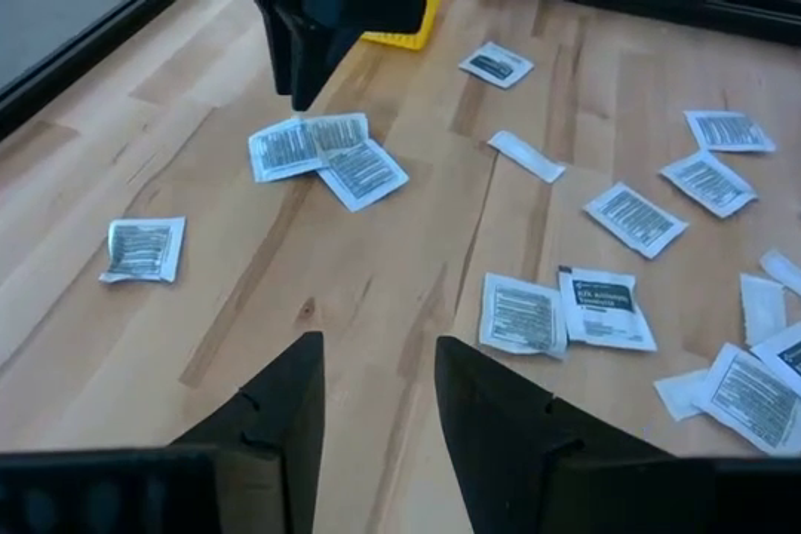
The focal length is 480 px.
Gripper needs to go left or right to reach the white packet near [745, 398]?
right
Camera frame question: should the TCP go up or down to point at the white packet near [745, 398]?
down
